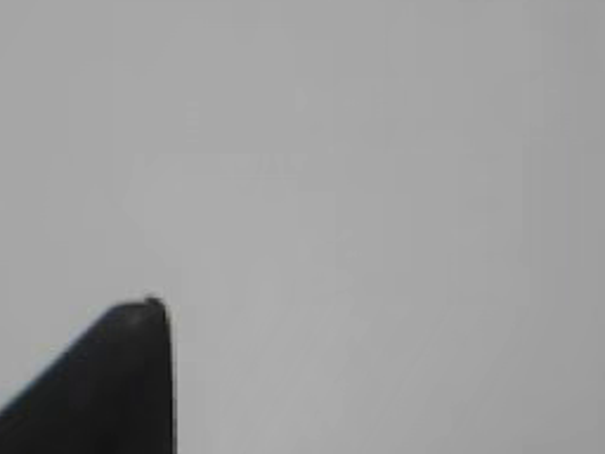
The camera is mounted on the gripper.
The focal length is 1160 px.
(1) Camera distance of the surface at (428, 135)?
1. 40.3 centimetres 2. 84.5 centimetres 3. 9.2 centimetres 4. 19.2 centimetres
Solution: 1
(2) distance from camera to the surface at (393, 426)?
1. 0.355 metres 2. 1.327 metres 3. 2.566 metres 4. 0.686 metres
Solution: 1
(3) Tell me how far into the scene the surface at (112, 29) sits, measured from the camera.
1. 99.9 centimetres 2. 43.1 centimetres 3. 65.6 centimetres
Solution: 2
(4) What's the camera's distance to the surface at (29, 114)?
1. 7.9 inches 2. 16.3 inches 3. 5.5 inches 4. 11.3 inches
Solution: 2
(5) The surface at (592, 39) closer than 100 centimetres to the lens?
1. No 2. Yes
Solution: 2
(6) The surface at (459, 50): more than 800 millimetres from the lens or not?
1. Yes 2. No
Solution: 2
